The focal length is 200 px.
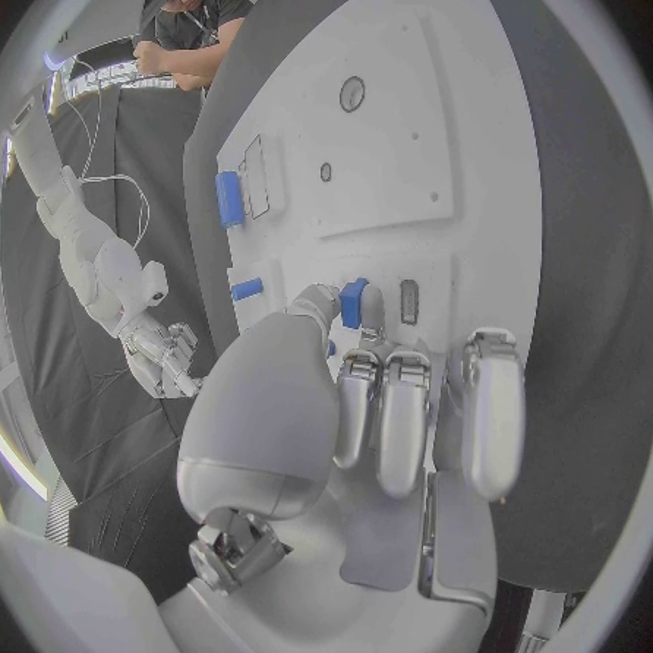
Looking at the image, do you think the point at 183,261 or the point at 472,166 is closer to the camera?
the point at 472,166

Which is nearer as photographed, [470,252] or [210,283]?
[470,252]

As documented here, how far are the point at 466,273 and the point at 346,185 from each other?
9.4 centimetres

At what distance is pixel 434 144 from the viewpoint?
0.275 ft

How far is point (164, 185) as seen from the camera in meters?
0.783

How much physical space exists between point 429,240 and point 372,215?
4.0 cm

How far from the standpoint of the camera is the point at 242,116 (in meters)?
0.203

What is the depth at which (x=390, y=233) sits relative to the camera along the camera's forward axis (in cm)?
12.7

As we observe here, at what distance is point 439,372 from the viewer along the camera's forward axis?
124 mm

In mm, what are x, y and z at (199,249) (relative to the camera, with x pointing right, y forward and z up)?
(-371, 499, 182)

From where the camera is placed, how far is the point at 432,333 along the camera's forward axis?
0.118 m

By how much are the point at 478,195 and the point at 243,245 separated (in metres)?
0.287

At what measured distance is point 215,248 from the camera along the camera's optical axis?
39.3 centimetres

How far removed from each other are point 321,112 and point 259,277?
166 millimetres

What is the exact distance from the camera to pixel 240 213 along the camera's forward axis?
24.2cm

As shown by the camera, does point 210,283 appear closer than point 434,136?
No

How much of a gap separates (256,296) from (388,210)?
198mm

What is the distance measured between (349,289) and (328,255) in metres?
0.047

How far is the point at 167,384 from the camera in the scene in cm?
23.3

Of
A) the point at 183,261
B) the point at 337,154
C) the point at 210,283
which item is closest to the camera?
the point at 337,154

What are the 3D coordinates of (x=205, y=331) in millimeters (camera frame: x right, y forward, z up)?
(-739, 1088, -24)

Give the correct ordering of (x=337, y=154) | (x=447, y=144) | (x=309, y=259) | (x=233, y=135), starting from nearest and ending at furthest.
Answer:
(x=447, y=144)
(x=337, y=154)
(x=309, y=259)
(x=233, y=135)

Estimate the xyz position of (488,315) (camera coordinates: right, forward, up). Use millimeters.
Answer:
(96, 96, 5)
